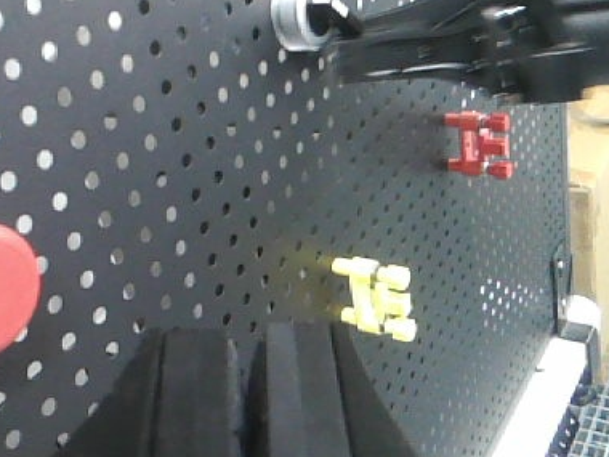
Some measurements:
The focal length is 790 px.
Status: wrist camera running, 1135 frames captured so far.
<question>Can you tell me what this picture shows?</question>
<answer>A dark perforated board fills most of the view, with small red and yellow plastic pieces attached to it and dark gripper parts in the foreground.</answer>
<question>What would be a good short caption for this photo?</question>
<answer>Colourful plastic pieces on a black pegboard</answer>
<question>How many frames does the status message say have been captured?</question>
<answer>The status message says 1135 frames have been captured.</answer>
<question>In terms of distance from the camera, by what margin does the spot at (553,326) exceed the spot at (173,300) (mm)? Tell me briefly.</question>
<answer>Around 511mm, I think.</answer>
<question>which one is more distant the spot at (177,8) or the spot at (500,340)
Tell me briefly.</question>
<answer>Looks like the spot at (500,340).</answer>
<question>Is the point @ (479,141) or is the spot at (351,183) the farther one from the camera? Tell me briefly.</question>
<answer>The point @ (479,141), it's more distant.</answer>
